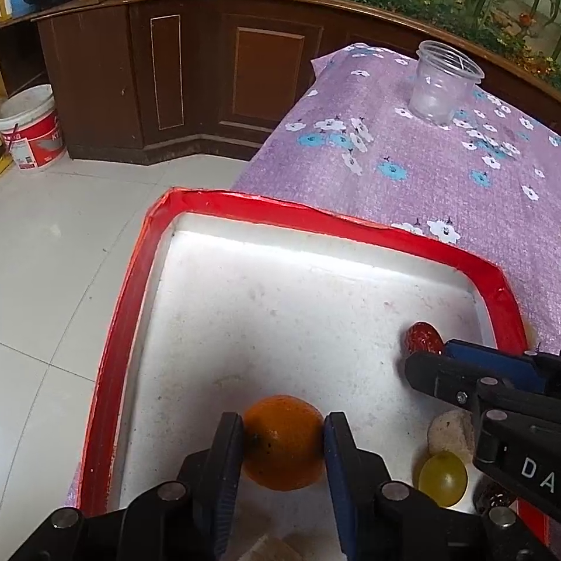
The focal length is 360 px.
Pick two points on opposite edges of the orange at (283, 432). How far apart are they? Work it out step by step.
Real span ≈ 3.6 cm
Edges: (283, 394), (283, 491)
Apparent span = 491 - 394 = 97 px
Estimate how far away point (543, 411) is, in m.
0.088
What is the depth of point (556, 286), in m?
0.242
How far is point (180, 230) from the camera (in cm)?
18.1
